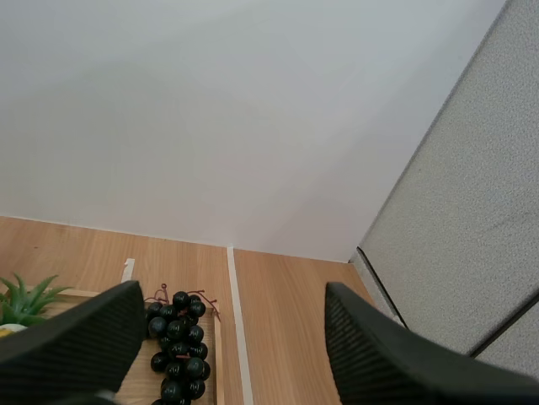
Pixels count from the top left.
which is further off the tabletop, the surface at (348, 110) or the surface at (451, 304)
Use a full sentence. Of the surface at (348, 110) and the surface at (451, 304), the surface at (348, 110) is higher.
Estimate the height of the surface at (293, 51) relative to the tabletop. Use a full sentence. Measured up from the tabletop, the surface at (293, 51) is at 13.7 inches.
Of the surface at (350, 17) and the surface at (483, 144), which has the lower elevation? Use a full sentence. The one that's lower is the surface at (483, 144).
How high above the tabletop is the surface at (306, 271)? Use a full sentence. Measured up from the tabletop, the surface at (306, 271) is at 0.0 inches.
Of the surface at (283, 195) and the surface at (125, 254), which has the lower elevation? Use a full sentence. The one that's lower is the surface at (125, 254).
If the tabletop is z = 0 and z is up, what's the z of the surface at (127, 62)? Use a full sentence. Measured up from the tabletop, the surface at (127, 62) is at 10.7 inches.
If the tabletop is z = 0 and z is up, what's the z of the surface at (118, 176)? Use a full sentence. Measured up from the tabletop, the surface at (118, 176) is at 4.2 inches.
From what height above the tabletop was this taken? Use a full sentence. The camera is 15.2 inches above the tabletop.
